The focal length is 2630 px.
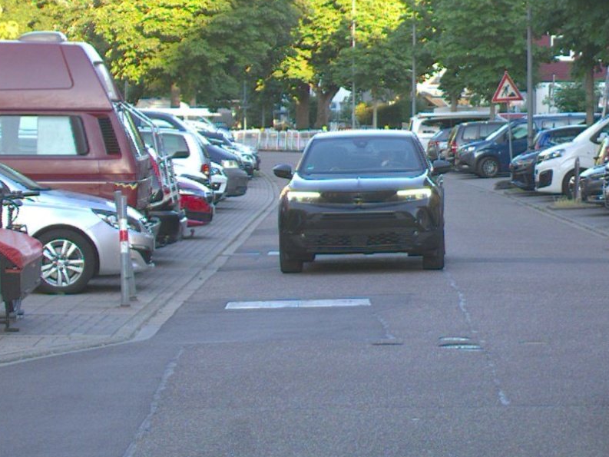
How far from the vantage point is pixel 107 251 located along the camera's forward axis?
82.5 feet

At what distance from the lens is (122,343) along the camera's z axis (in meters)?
19.6

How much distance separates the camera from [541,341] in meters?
19.2

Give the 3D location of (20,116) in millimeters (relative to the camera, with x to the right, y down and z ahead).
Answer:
(-2973, -1170, 27659)

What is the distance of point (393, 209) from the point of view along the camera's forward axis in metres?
27.8

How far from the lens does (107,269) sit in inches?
987

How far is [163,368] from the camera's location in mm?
17631

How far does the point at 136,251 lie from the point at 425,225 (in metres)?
5.85

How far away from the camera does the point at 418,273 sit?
2841cm

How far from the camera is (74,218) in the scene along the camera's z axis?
25119 millimetres

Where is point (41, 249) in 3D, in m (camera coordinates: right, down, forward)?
(-2.02, 0.16, 20.39)

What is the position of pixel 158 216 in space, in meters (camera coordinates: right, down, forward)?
(-1.42, -0.11, 25.57)

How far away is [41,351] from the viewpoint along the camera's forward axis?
19.0 metres
